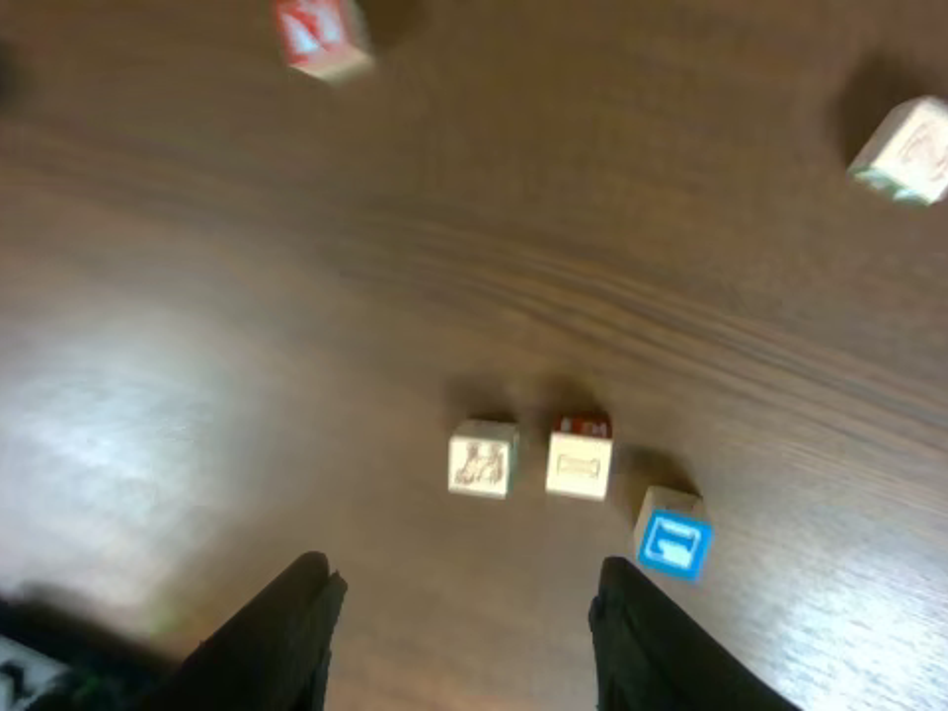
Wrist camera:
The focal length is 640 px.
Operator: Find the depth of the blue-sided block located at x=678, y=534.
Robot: 12.1 in or so.
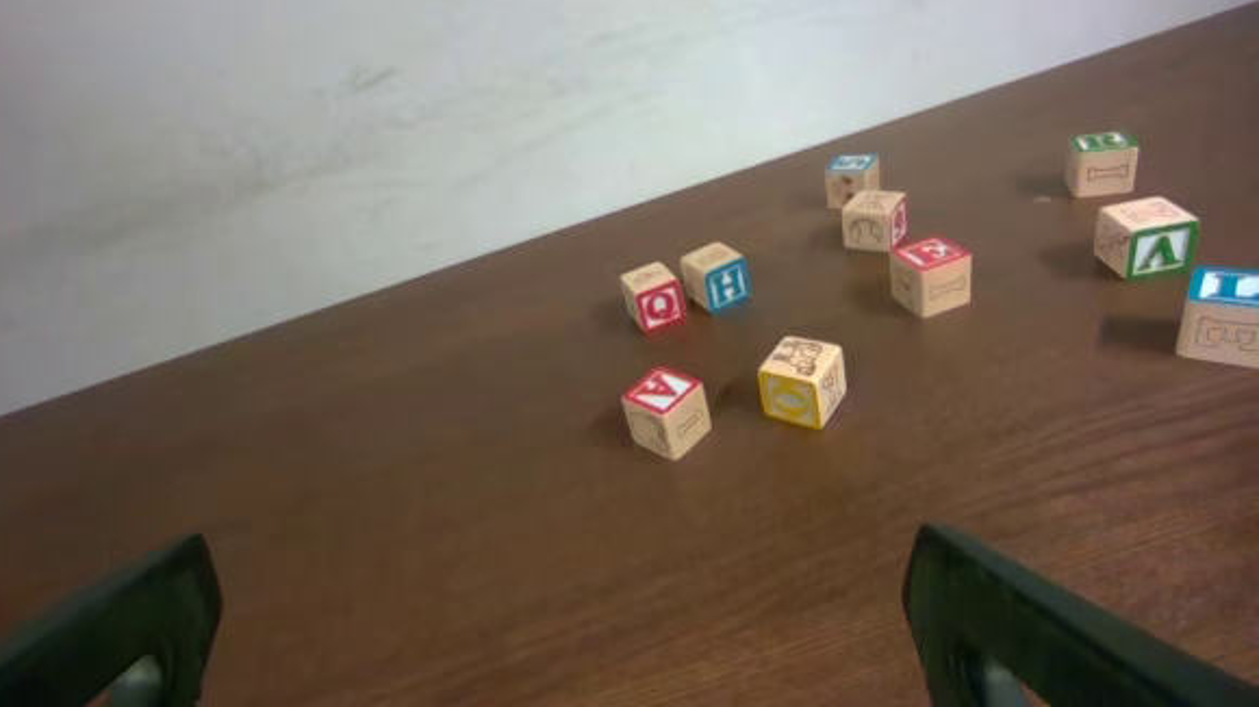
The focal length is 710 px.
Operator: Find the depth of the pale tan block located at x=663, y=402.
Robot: 13.5 in or so.
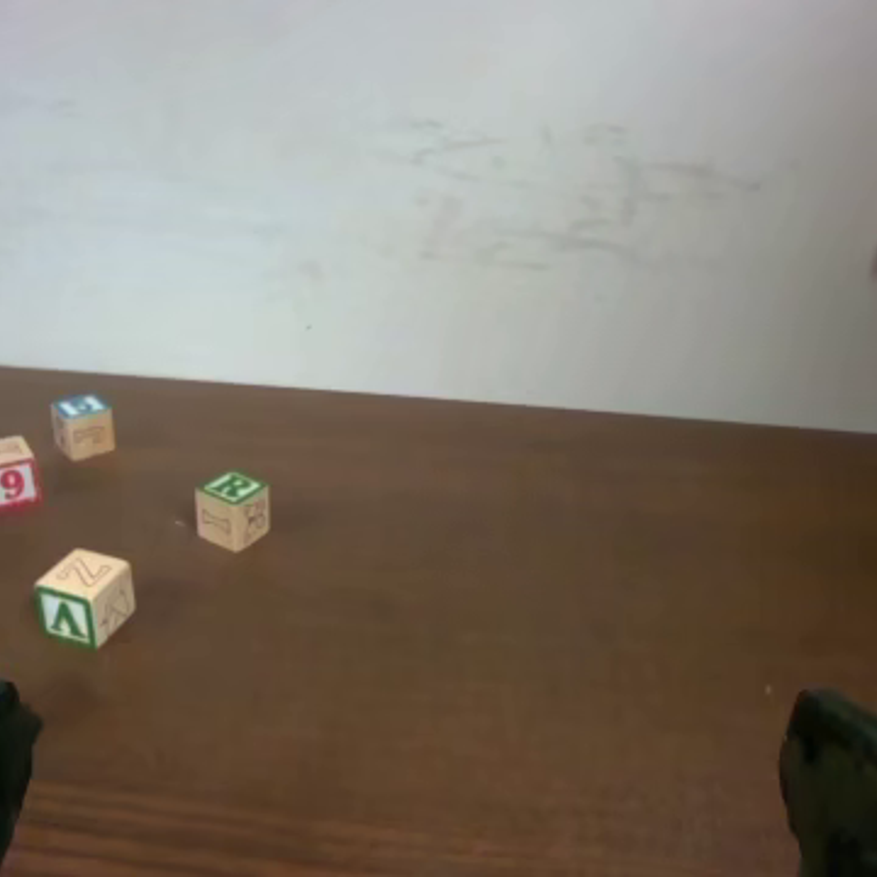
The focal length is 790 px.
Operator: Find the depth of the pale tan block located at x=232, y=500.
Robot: 16.8 in or so.
